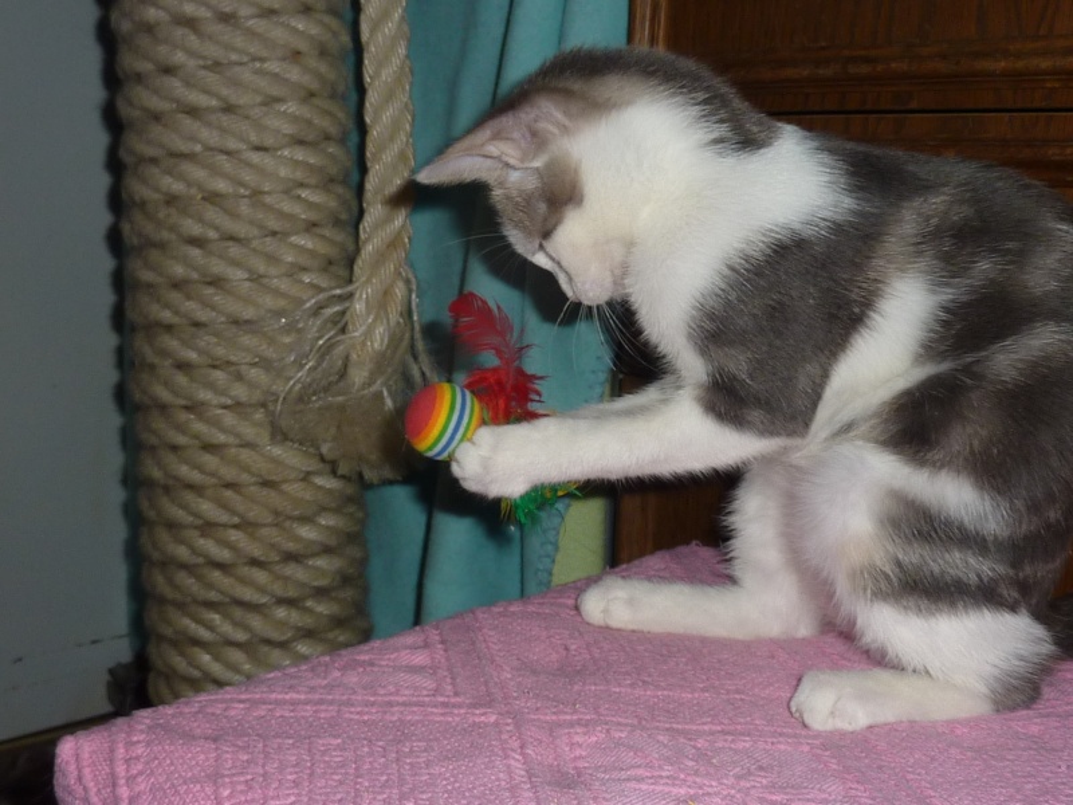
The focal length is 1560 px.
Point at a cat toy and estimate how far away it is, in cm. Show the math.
Location: (482, 396)
Endpoints: (466, 294), (503, 514)
Span in the image = sqrt((503 - 466)^2 + (514 - 294)^2) = 223 px
Actual span ≈ 10.4 cm
Distance from the camera = focal length * actual span / span in the image = 1560 * 10.4 / 223 = 72.8 cm
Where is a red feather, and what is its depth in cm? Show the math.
Location: (503, 345)
Endpoints: (466, 293), (521, 419)
Span in the image = sqrt((521 - 466)^2 + (419 - 293)^2) = 137 px
Actual span ≈ 6.5 cm
Distance from the camera = focal length * actual span / span in the image = 1560 * 6.5 / 137 = 74.0 cm
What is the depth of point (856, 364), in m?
0.677
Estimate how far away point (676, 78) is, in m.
0.709
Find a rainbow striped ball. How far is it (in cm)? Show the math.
Location: (441, 419)
Endpoints: (413, 446), (470, 392)
Span in the image = sqrt((470 - 413)^2 + (446 - 392)^2) = 79 px
Actual span ≈ 3.3 cm
Distance from the camera = focal length * actual span / span in the image = 1560 * 3.3 / 79 = 65.2 cm
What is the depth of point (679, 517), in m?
0.898
